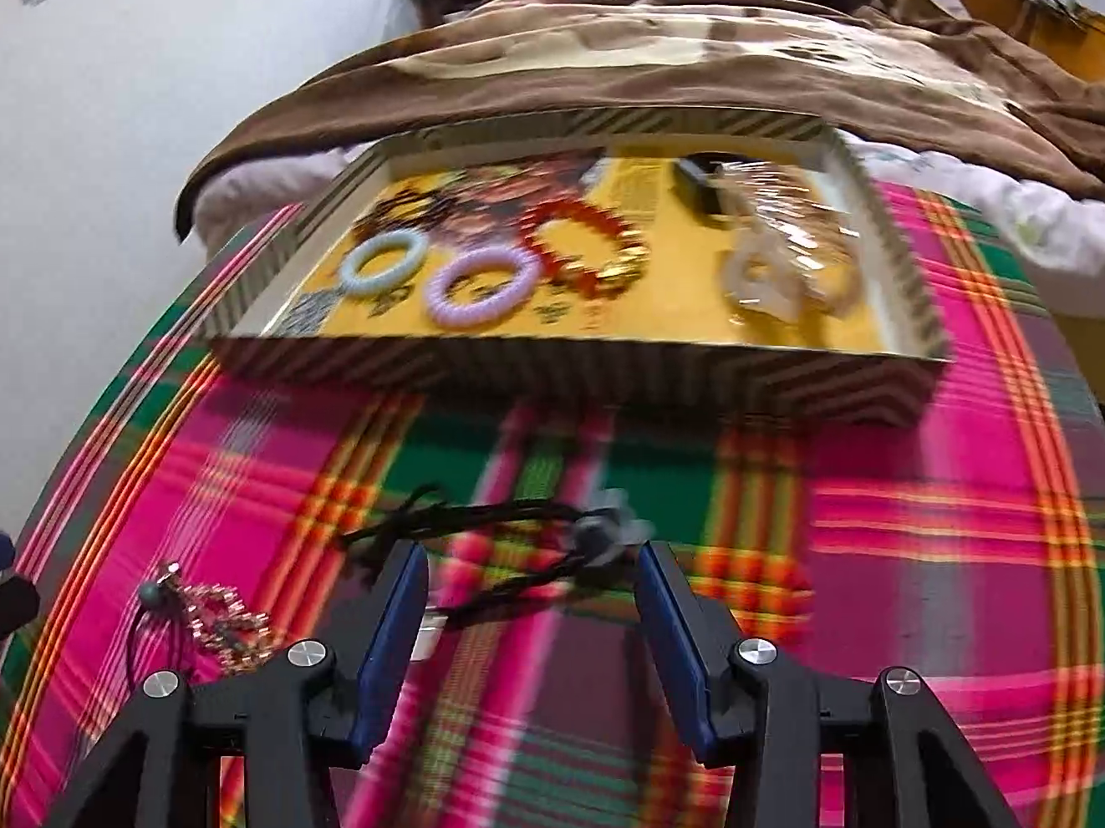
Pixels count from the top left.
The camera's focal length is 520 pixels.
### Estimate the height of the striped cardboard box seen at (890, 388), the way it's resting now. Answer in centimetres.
3.1 centimeters

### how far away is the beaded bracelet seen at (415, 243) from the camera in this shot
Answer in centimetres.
26.5 centimeters

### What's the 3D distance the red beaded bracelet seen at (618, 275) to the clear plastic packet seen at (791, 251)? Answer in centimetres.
8.0 centimeters

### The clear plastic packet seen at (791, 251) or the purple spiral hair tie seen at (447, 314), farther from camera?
the purple spiral hair tie

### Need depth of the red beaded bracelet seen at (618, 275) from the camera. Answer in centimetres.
21.2 centimeters

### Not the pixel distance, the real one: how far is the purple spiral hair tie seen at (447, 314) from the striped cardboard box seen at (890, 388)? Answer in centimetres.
17.7 centimeters

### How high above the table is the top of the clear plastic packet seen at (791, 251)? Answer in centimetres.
4.7 centimeters

